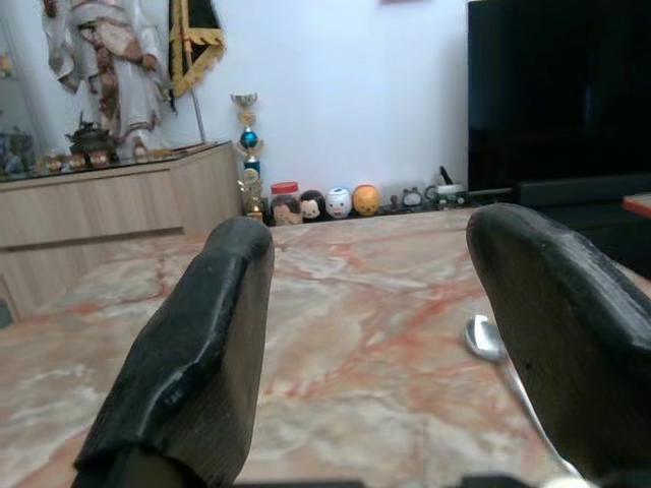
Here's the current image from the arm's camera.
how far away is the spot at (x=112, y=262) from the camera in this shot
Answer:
roughly 85.0 cm
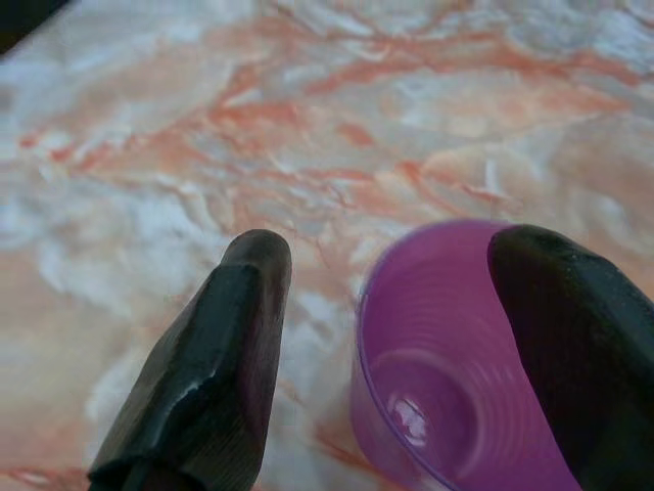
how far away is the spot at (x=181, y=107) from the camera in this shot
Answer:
roughly 27.1 cm
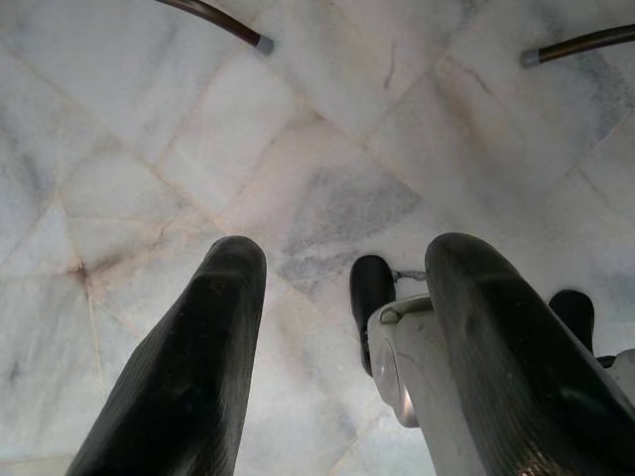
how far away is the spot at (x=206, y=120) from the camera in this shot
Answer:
roughly 67.4 cm
